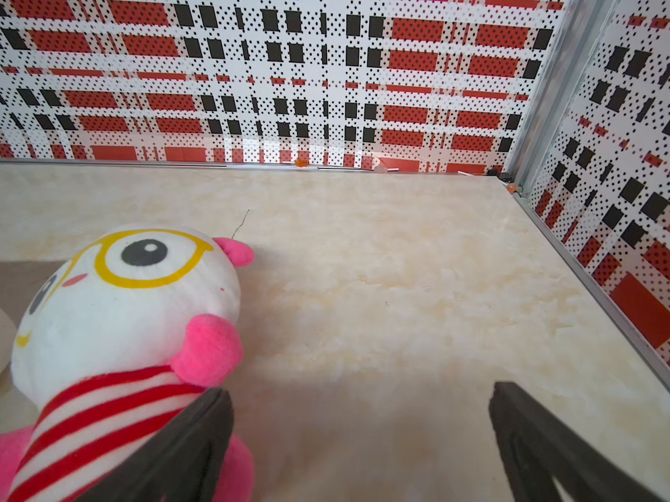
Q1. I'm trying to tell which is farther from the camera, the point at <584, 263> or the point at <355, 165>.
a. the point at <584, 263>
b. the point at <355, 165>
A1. b

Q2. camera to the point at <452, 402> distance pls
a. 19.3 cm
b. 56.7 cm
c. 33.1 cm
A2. a

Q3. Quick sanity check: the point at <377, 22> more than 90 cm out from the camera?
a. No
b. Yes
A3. a

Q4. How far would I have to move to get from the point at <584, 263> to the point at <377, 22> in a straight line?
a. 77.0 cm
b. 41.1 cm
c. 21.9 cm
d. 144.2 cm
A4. b

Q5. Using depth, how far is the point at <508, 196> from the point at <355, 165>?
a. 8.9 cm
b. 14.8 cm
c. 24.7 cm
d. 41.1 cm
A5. c

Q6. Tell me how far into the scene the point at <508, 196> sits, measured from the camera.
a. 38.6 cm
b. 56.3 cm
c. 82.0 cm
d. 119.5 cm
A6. a

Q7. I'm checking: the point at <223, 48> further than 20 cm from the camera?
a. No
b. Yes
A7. b

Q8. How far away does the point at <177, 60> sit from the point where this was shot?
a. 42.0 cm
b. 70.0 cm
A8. a

